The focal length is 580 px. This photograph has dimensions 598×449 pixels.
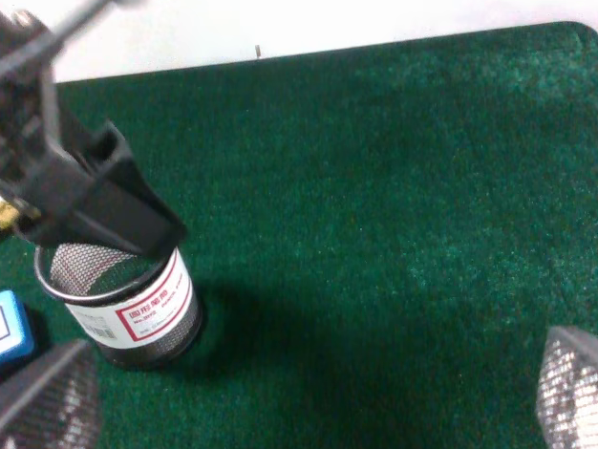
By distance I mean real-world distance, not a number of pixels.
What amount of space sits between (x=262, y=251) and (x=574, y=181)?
0.918 feet

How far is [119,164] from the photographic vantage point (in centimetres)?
27.3

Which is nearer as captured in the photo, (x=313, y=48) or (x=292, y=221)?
(x=292, y=221)

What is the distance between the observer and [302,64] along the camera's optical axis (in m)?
0.659

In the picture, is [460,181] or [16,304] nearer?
[16,304]

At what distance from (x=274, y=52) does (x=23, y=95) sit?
47.5 centimetres

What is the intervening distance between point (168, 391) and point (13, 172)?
20.8 cm

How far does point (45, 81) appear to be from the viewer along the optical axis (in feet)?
0.777

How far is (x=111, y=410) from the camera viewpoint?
0.390 metres

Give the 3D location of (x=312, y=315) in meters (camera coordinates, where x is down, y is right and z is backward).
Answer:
(0.067, 0.010, -0.429)

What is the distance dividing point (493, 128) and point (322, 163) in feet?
0.562

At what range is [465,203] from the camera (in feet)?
1.640

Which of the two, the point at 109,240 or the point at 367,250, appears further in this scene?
the point at 367,250

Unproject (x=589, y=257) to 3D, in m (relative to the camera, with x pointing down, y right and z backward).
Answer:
(0.025, 0.225, -0.452)

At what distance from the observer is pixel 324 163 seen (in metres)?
0.544

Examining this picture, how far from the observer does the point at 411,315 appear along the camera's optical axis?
425 millimetres

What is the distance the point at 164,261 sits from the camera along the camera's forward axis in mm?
347

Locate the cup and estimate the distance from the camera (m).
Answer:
(130, 311), 0.351 m
